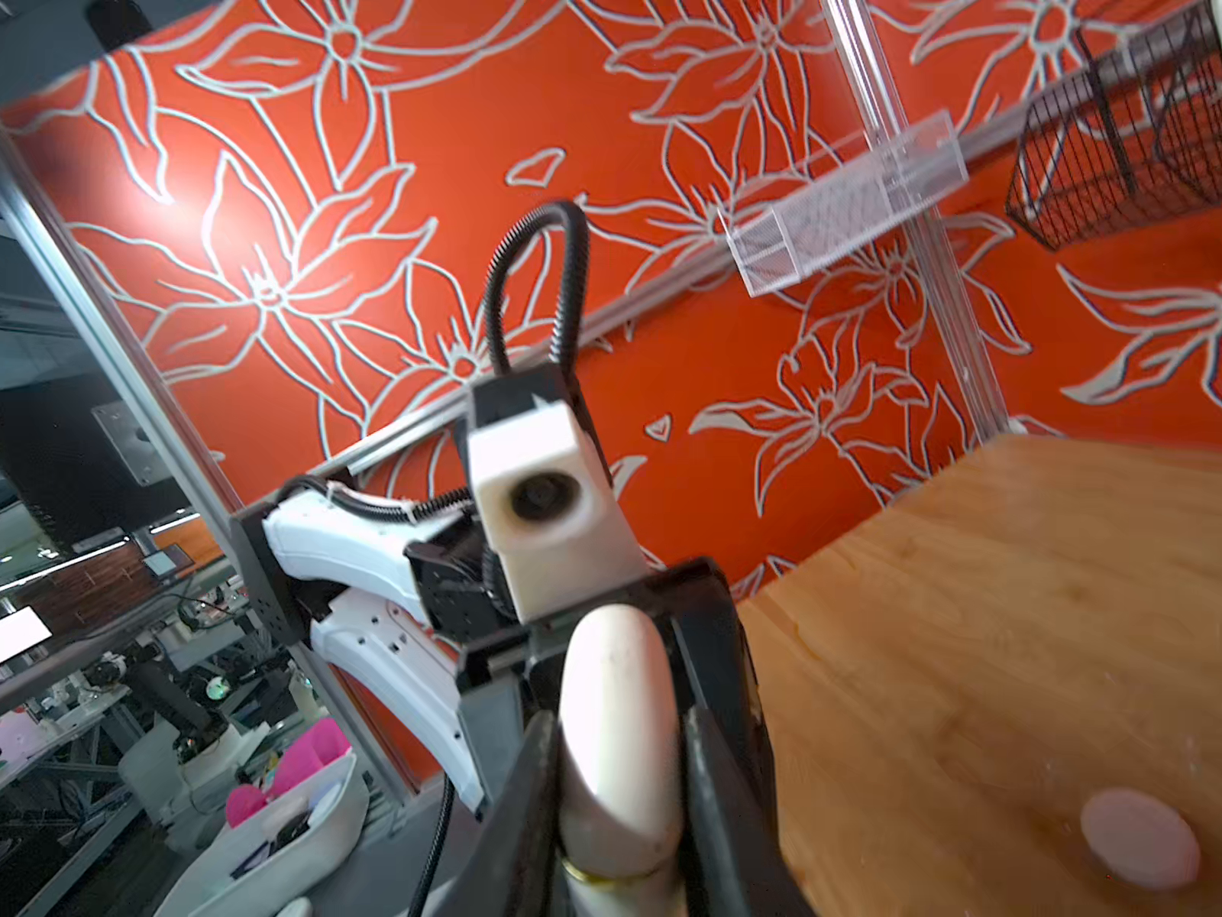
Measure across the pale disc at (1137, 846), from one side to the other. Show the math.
Physical size ≈ 4.9 cm
Opposite edges: (1121, 879), (1160, 801)
Size in the image = √((1160 − 1121)² + (879 − 801)²) = 87 px
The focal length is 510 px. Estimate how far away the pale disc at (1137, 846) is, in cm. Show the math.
Depth = focal length × physical size / size in the image = 510 × 4.9 / 87 = 28.7 cm
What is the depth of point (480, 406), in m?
0.156
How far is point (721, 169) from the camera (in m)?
0.721
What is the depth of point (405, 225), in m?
0.656
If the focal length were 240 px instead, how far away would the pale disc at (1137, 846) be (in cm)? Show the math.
Depth = focal length × physical size / size in the image = 240 × 4.9 / 87 = 13.5 cm
